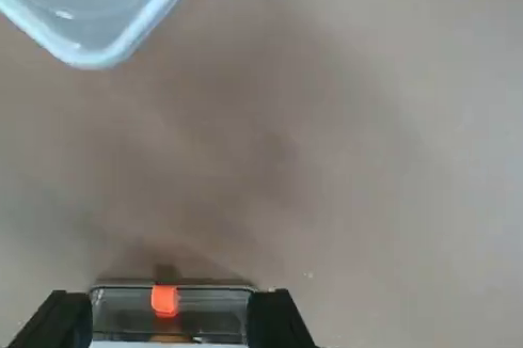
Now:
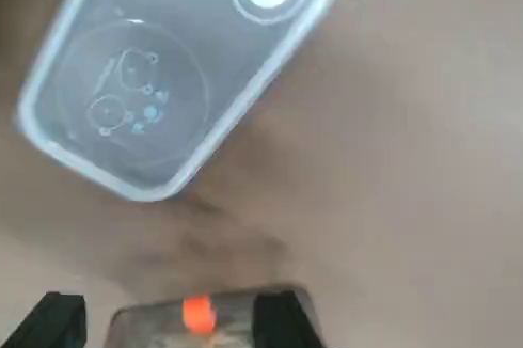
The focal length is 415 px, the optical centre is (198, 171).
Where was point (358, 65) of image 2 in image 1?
out of view
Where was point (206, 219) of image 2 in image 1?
[157, 107]
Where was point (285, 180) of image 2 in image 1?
[261, 64]
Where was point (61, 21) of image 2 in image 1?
out of view
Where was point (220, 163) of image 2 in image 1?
[181, 26]
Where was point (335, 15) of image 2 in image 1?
out of view
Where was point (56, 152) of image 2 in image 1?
out of view
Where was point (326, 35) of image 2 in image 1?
out of view
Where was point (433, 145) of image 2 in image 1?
[457, 39]
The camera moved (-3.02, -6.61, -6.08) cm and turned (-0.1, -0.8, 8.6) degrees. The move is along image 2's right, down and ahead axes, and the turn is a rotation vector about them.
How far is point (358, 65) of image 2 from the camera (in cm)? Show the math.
Match in image 1: out of view, so can't triangulate
Depth by eye ~ 23.1 cm
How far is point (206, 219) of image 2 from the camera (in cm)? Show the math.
Match in image 1: (157, 107)
Lens distortion: small
With the camera's turn undone = (157, 107) rotated by (0.1, 0.8, -8.6) degrees = (154, 113)
Disparity in y = 113 - 219 = -106 px
Pixels from centre = 113 - 171 = -58 px
Depth = (focal length * move down - pixels from centre * move ahead) / disparity = (415 * (-6.61) - (-58) * (-6.08)) / (-106) = (-2743.15 - 352.64) / (-106) = -3095.79 / (-106) = 29.2 cm
